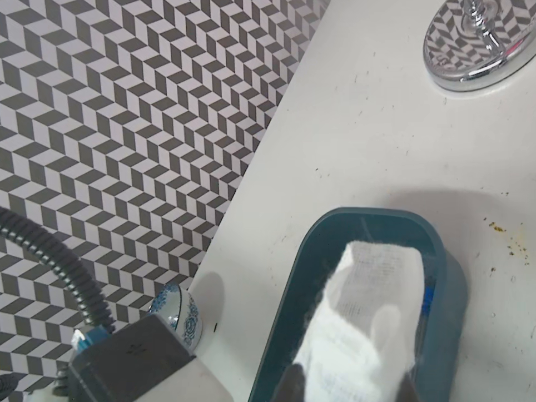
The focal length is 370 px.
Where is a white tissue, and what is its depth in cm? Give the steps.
Location: (356, 353)
Edge pixels: (294, 359), (403, 374)
Size in the image = sqrt((403 - 294)^2 + (374 - 359)^2) = 110 px
Physical size: about 2.3 cm
Distance from the camera = focal length * physical size / size in the image = 370 * 2.3 / 110 = 7.7 cm
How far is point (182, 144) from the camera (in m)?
0.637
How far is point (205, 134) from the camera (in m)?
0.659
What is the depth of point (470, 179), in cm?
34.3
